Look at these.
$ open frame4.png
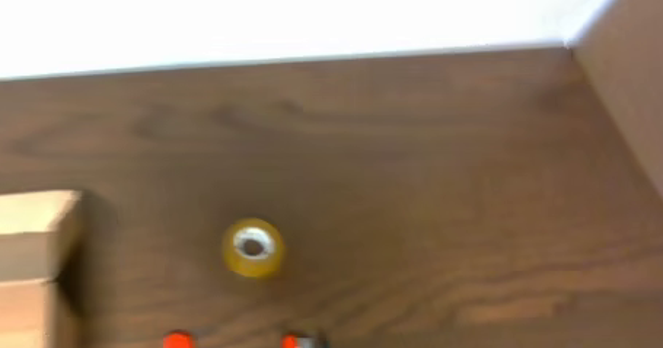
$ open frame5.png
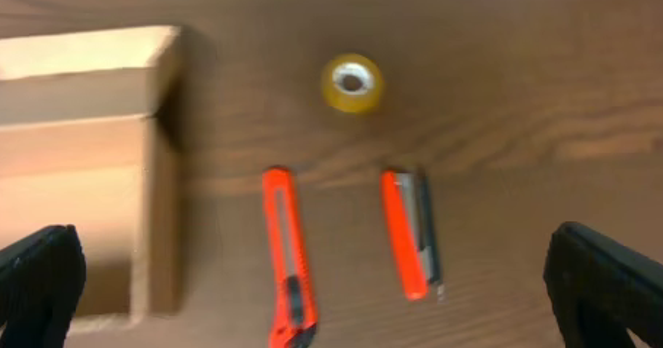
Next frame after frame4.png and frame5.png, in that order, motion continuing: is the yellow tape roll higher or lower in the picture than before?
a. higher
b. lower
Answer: a
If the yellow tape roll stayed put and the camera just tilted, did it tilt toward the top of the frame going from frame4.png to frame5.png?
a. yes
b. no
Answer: b
